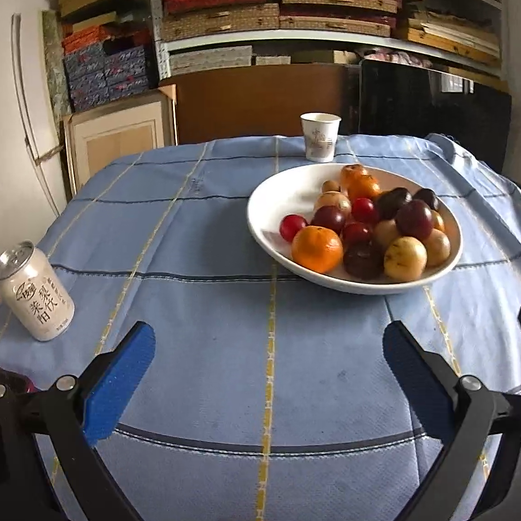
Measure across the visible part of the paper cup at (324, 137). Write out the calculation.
True size ≈ 6.2 cm
Edge pixels: (303, 137), (337, 137)
Apparent size = 337 - 303 = 34 px
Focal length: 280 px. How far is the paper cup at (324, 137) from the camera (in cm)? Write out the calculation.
Distance from the camera = focal length · true size / apparent size = 280 · 6.2 / 34 = 51.1 cm
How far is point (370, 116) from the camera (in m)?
1.118
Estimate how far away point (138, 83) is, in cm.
114.3
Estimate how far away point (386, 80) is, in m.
1.008
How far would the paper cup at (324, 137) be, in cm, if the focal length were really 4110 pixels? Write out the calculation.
Distance from the camera = focal length · true size / apparent size = 4110 · 6.2 / 34 = 749.5 cm
